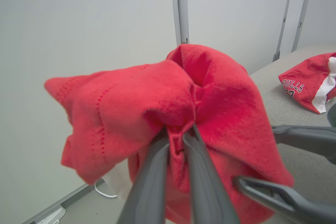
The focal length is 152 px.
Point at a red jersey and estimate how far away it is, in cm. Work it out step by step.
Pixel: (315, 77)
Edge pixels: (296, 101), (331, 52)
Size in the image = √((331 − 296)² + (101 − 52)²) = 60 px
True size ≈ 15.2 cm
Distance = focal length × true size ÷ size in the image = 152 × 15.2 ÷ 60 = 38.5 cm
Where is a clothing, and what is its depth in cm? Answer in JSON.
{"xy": [131, 109], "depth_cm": 6.9}
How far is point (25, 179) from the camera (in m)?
0.453
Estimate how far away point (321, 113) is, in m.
0.365
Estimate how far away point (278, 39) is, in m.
1.298
